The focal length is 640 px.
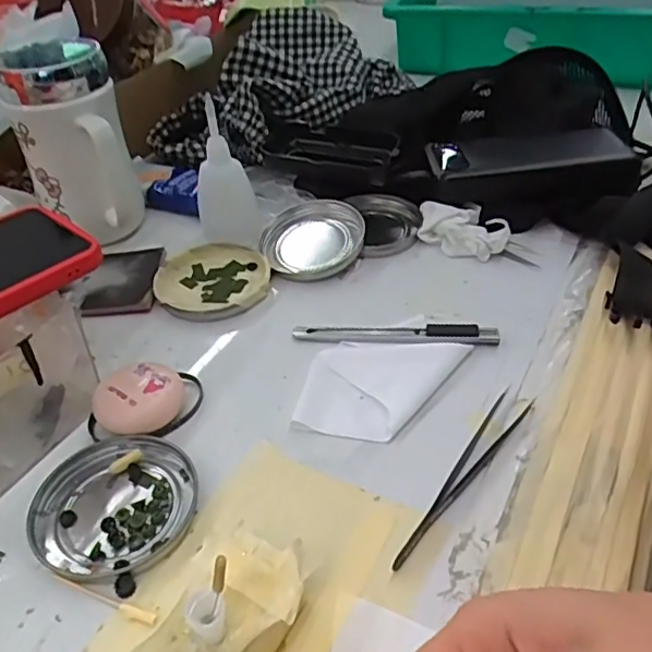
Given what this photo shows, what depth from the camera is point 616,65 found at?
662 millimetres

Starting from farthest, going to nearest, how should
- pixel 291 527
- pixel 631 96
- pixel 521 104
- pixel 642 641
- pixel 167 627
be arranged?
pixel 631 96
pixel 521 104
pixel 291 527
pixel 167 627
pixel 642 641

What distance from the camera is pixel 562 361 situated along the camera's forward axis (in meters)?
0.371

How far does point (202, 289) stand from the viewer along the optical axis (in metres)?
0.454

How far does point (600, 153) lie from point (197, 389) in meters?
0.340

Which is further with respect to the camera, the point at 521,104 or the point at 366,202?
the point at 521,104

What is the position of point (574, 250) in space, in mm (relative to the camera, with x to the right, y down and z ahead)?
(181, -55, 465)

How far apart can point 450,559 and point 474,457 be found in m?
0.059

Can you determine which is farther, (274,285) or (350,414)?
(274,285)

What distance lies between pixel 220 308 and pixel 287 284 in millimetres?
52

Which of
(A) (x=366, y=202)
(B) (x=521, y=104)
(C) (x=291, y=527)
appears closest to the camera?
(C) (x=291, y=527)

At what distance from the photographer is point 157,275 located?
0.454 meters

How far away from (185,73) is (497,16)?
1.101 ft

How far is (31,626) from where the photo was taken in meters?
0.275

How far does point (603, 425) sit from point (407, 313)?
0.138 metres

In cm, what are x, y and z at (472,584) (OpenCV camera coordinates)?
(6.4, 11.3, 27.9)

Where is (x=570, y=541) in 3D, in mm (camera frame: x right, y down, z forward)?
(111, 97, 288)

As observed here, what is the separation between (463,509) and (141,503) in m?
0.159

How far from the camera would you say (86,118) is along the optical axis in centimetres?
43.7

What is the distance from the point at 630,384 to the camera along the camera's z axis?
352mm

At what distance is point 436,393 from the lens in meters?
0.359

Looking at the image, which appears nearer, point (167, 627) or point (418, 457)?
point (167, 627)

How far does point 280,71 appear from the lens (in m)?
0.566
